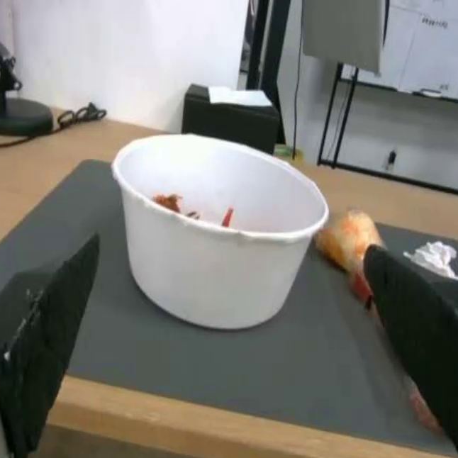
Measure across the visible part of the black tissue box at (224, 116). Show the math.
Actual size: about 19.7 cm
Edges: (184, 107), (277, 129)
Size in the image = sqrt((277 - 184)^2 + (129 - 107)^2) = 96 px
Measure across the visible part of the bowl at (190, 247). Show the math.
Actual size: about 21.7 cm
Edges: (161, 307), (242, 145)
Size in the image = sqrt((242 - 161)^2 + (307 - 145)^2) = 181 px
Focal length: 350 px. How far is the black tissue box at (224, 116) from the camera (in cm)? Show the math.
Distance = focal length * actual size / size in the image = 350 * 19.7 / 96 = 71.8 cm
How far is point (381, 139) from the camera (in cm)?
286.6
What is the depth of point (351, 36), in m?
1.647
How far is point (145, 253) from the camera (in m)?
0.332
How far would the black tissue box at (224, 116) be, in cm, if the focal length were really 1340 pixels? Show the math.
Distance = focal length * actual size / size in the image = 1340 * 19.7 / 96 = 275.0 cm
